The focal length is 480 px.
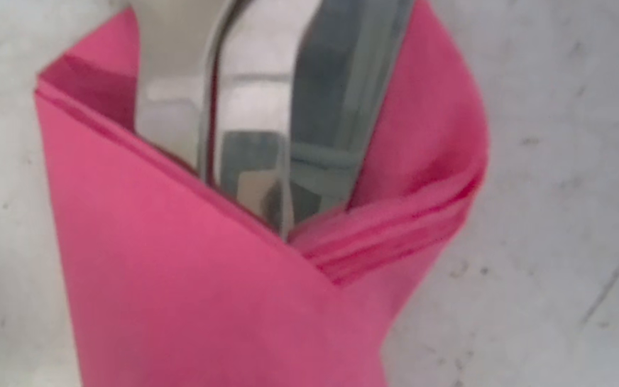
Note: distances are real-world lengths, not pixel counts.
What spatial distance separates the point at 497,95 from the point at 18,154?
3.46 inches

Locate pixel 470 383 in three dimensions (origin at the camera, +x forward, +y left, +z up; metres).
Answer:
(0.097, -0.030, -0.035)

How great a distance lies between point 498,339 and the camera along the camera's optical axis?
9.8cm

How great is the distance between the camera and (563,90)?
10.0 cm

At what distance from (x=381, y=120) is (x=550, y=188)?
1.41 inches

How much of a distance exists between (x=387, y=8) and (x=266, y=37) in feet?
0.069

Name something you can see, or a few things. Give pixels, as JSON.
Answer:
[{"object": "pink paper napkin", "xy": [216, 327]}]

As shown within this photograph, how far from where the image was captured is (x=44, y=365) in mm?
83

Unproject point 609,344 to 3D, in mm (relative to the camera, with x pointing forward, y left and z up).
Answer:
(102, -54, -27)

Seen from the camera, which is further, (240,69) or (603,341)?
(603,341)

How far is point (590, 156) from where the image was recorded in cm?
10.1

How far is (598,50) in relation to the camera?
100 millimetres

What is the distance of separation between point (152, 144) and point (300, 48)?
0.027 meters

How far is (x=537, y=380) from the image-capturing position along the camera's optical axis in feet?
0.327

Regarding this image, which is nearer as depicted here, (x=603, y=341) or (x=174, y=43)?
(x=174, y=43)

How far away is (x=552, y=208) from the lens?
0.327ft

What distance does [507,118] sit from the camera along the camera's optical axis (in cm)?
9.8
